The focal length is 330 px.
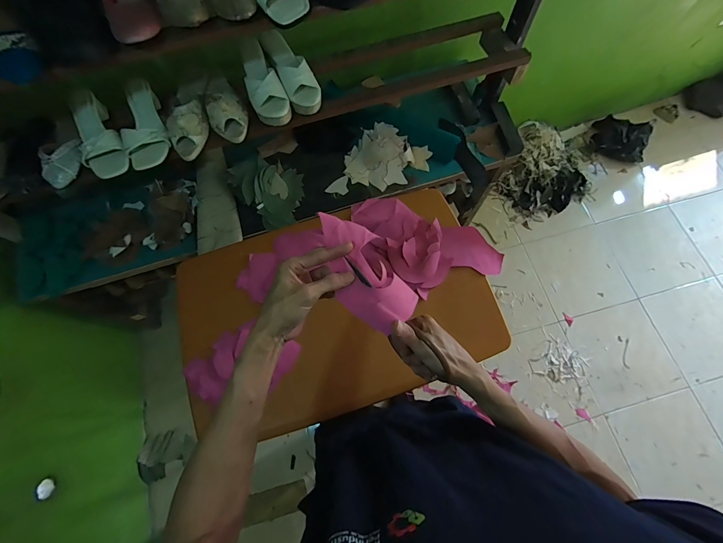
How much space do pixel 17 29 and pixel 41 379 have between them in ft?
2.915

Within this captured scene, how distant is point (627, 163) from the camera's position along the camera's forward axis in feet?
5.317

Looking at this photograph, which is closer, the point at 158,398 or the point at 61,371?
the point at 61,371

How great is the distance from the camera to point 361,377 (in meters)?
0.703

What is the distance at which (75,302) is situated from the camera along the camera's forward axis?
1019 mm

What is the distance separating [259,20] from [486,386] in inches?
27.44

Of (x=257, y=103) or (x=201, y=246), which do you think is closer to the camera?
(x=257, y=103)

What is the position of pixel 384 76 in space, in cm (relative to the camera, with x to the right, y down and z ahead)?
(8.0, -68.7, 115.4)

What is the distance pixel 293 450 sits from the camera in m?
1.321

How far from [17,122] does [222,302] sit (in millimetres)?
637

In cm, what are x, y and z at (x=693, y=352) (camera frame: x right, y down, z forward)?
(139.4, 34.1, 137.9)

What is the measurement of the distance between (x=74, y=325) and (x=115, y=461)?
19.20 inches

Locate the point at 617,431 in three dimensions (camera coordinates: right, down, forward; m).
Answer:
(1.036, 0.647, 1.325)

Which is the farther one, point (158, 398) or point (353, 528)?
point (158, 398)

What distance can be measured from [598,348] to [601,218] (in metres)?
0.625

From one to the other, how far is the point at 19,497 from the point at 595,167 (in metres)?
2.461

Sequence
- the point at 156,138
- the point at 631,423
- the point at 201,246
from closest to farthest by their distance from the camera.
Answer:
1. the point at 156,138
2. the point at 201,246
3. the point at 631,423

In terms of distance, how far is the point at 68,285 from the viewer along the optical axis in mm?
924

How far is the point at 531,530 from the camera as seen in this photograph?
226 millimetres

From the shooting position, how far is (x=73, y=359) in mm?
1045

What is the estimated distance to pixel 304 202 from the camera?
975mm

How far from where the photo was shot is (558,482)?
10.79 inches

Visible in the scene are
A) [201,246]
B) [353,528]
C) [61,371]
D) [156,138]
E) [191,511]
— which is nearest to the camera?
[353,528]
